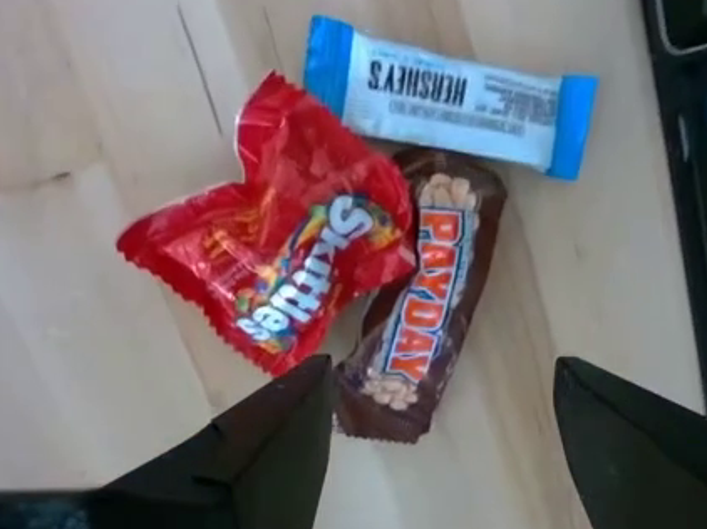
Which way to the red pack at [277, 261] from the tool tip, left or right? left
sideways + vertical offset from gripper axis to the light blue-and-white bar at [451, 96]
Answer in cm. 0.7 cm right, then 5.3 cm up
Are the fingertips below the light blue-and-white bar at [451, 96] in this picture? yes
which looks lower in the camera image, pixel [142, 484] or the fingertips pixel [142, 484]
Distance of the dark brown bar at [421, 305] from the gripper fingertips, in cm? 5.9 cm
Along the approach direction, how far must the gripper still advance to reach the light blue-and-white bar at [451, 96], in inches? 3.2 in
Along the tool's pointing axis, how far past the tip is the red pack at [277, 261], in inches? 2.0 in
